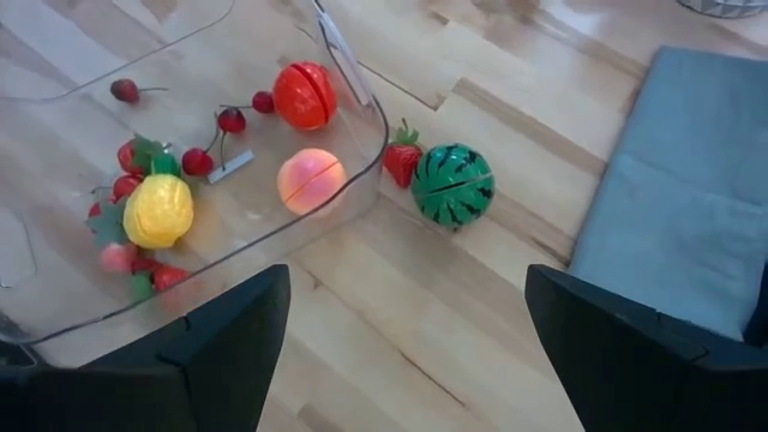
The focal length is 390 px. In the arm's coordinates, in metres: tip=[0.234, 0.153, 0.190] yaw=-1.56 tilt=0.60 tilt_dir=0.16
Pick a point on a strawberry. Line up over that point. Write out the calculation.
Strawberry: pixel (403, 151)
Spot straight below the gripper: (422, 296)
Error right in the picture ≈ -0.012 m
Error up in the picture ≈ 0.111 m
Picture right, in the arm's axes = (cos(yaw), sin(yaw)) = (cos(-1.56), sin(-1.56)) = (0.011, -1.000)
Picture up, in the arm's axes = (-sin(yaw), cos(yaw)) = (1.000, 0.011)
Move = error right * picture right + error up * picture up = -0.012 * (0.011, -1.000) + 0.111 * (1.000, 0.011) = (0.111, 0.013) m
New position = tip + move = (0.234, 0.153) + (0.111, 0.013) = (0.345, 0.166) m
Distance to move = sqrt(0.111^2 + 0.013^2) = 0.112 m
Lined up before the move (within 0.02 m)? 0.112 >= 0.02, so no
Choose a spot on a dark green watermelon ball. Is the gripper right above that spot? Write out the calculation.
Dark green watermelon ball: pixel (451, 185)
Spot straight below the gripper: (422, 296)
Error right in the picture ≈ 0.022 m
Error up in the picture ≈ 0.074 m
Picture right, in the arm's axes = (cos(yaw), sin(yaw)) = (cos(-1.56), sin(-1.56)) = (0.011, -1.000)
Picture up, in the arm's axes = (-sin(yaw), cos(yaw)) = (1.000, 0.011)
Move = error right * picture right + error up * picture up = 0.022 * (0.011, -1.000) + 0.074 * (1.000, 0.011) = (0.074, -0.021) m
New position = tip + move = (0.234, 0.153) + (0.074, -0.021) = (0.308, 0.132) m
Distance to move = sqrt(0.074^2 + (-0.021)^2) = 0.077 m
Lined up (within 0.02 m)? 0.077 >= 0.02, so no
